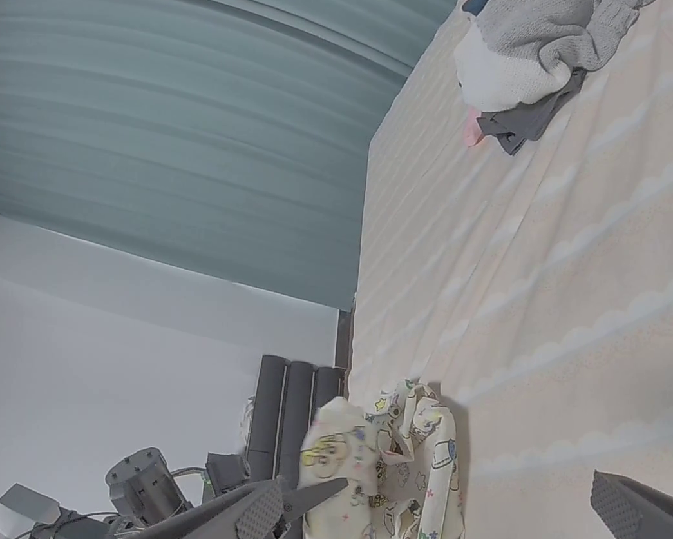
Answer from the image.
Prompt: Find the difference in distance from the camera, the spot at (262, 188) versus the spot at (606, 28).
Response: 5.2 ft

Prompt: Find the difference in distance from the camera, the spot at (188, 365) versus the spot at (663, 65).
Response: 6.1 ft

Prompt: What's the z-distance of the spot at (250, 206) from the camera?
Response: 6.2 ft

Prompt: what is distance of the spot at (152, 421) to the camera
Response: 6.0 ft

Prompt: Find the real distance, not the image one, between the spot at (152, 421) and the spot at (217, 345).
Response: 2.0 ft

